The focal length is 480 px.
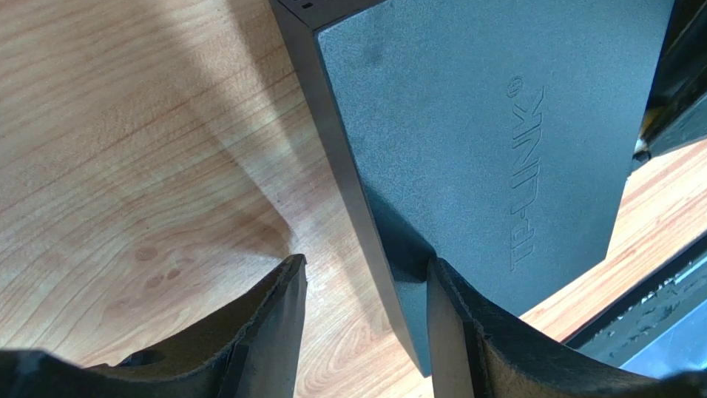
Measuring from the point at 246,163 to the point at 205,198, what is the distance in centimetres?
1.4

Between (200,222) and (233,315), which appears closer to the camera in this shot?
(233,315)

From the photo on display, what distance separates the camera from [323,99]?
0.10 m

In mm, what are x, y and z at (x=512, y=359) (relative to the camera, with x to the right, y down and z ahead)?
(24, 25, 72)

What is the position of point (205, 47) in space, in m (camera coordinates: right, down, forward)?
(-0.031, -0.032, 0.103)

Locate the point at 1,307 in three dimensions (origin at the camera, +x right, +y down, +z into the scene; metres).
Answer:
(-0.085, 0.026, 0.117)

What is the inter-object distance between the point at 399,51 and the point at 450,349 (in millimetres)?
62

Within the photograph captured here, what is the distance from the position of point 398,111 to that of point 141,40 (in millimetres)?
54

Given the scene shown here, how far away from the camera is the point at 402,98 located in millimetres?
105

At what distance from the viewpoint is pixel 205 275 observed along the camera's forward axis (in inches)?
5.58

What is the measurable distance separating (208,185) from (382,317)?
107mm

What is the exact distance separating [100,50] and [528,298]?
0.579 ft

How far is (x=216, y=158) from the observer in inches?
4.74

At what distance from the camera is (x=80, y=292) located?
12.5cm

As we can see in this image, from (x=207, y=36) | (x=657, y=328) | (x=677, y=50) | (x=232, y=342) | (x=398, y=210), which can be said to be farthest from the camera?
(x=657, y=328)

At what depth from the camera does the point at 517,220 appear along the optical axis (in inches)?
6.16

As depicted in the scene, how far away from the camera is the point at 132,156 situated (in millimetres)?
110

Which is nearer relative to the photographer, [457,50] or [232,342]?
[232,342]

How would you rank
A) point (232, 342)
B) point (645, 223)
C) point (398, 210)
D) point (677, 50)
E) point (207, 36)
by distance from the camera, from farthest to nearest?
point (645, 223) → point (677, 50) → point (398, 210) → point (207, 36) → point (232, 342)

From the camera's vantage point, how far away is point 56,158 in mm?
102

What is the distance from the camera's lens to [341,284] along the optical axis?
0.574 ft

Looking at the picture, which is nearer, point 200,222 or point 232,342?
point 232,342

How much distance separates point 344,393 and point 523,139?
15.5 centimetres
